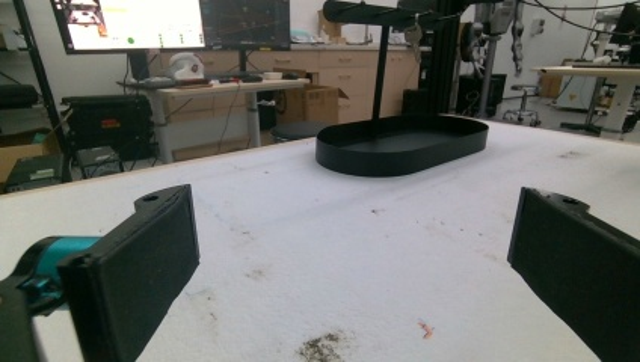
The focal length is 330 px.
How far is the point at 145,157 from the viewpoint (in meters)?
2.46

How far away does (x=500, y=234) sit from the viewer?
260mm

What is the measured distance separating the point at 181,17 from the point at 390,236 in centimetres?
167.2

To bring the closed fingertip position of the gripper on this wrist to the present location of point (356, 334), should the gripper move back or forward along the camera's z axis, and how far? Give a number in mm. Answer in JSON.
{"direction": "forward", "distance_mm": 55}

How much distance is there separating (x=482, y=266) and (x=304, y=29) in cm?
283.3

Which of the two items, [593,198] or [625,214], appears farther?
[593,198]

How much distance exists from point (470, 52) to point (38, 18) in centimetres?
356.2

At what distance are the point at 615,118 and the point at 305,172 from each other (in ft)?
6.82

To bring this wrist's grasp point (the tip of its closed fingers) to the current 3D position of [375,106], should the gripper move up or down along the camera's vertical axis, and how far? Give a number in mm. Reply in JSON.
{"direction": "up", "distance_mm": 125}

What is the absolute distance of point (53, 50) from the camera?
7.336 ft

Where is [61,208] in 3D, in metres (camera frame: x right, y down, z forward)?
(-0.241, 0.026, 0.302)

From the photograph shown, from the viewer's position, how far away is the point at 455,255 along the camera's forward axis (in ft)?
0.76

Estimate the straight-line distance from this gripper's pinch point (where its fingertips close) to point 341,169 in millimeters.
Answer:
279

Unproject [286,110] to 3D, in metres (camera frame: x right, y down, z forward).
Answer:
(-0.249, -0.513, 2.392)

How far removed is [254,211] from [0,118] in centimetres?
283.5

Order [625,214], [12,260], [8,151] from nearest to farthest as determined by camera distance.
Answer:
[12,260]
[625,214]
[8,151]

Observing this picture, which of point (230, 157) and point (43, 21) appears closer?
point (230, 157)

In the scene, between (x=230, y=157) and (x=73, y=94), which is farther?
(x=73, y=94)

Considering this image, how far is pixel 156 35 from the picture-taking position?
58.60 inches

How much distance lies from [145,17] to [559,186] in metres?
1.66

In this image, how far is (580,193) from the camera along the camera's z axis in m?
0.34

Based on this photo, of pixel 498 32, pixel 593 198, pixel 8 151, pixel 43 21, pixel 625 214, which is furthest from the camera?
pixel 498 32

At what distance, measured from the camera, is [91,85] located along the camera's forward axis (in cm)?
240.4

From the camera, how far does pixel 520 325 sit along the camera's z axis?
173 millimetres

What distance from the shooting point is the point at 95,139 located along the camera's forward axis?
2.30m

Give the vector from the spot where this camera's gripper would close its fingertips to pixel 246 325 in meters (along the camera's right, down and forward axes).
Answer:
(-0.049, 0.069, 0.060)

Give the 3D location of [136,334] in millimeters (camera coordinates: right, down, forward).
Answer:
(-37, 31, 65)
